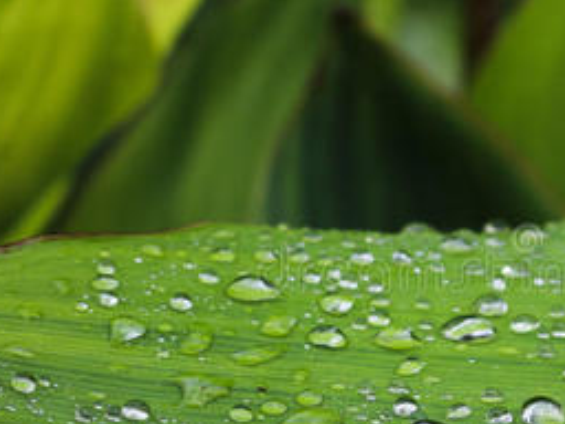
Weighing the large water droplet at (314,422) against the green leaf at (391,151) for camera distance, the nearer is the large water droplet.
A straight line from the green leaf at (391,151) to the large water droplet at (314,422) would be 12.2 centimeters long.
